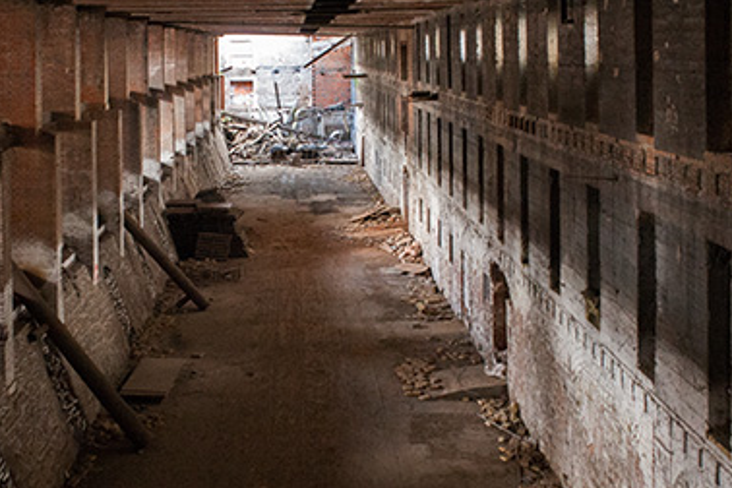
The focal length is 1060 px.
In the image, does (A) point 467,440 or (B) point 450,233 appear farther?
(B) point 450,233

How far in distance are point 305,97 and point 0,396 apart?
46690 mm

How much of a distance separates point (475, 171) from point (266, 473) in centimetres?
777

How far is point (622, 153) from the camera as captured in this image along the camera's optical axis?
1128 cm

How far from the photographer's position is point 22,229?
15.4 meters

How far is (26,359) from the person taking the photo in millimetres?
13937

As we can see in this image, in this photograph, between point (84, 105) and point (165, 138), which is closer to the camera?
point (84, 105)

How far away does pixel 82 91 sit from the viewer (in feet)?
64.4

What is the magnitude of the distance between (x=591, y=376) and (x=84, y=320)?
8.47m

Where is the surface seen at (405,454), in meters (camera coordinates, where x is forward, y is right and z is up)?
(15.12, 0.56, -2.99)

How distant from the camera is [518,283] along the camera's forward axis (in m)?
16.3

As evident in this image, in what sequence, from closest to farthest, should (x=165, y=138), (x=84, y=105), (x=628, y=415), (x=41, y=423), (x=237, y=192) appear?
(x=628, y=415) → (x=41, y=423) → (x=84, y=105) → (x=165, y=138) → (x=237, y=192)

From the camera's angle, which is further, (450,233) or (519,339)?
(450,233)

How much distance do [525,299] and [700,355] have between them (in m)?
6.55

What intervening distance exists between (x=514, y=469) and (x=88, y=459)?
594 cm

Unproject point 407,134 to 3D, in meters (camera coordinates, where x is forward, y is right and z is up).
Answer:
(30.72, 1.19, 3.16)

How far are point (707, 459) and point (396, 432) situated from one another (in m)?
7.08

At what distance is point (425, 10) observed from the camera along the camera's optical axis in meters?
21.2

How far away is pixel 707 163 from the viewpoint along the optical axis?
913cm

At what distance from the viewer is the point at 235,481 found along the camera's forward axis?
14.0m

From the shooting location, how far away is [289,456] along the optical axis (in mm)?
14886

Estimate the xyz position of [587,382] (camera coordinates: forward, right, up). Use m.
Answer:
(12.76, 2.62, -1.64)

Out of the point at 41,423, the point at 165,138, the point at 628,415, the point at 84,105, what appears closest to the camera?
the point at 628,415
